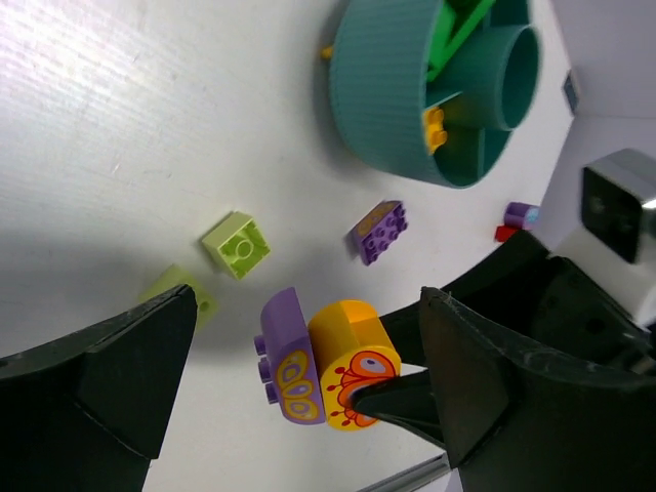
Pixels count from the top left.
**Question:** aim check on the lime green studded brick at [236, 243], tolerance 4 centimetres
[a] Yes [b] No
**Answer:** b

**Question:** How far is the purple brick at [285, 337] from me, looking through this camera?
[a] 16.9 centimetres [b] 8.4 centimetres [c] 34.0 centimetres
**Answer:** a

**Question:** From the jaws, how far left or right is the purple brick at [285, 337]? [centimeters]
**Answer:** Left by 0.9 centimetres

**Question:** In this wrist-cam shot, is the yellow block at [356, 356] on the left or the right side of the fingers?
[a] left [b] right
**Answer:** b

**Question:** how far do the fingers have to go forward to get to the lime green studded brick at [236, 243]
[a] 1.9 centimetres [b] 17.9 centimetres [c] 4.0 centimetres [d] 8.5 centimetres
**Answer:** d

